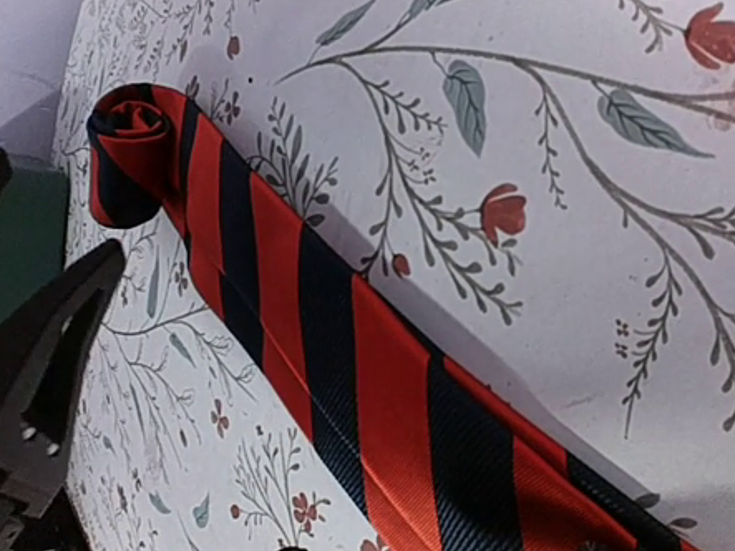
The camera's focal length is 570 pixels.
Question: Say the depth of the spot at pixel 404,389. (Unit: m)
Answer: Roughly 0.120 m.

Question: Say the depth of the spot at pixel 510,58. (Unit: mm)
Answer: Roughly 109 mm from the viewpoint.

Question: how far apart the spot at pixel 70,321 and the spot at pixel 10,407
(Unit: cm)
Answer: I get 4.5 cm.

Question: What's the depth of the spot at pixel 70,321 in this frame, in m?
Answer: I'd say 0.161 m.

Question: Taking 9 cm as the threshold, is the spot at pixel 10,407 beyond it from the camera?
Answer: Yes.

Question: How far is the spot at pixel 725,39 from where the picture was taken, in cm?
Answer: It's 7.5 cm away.

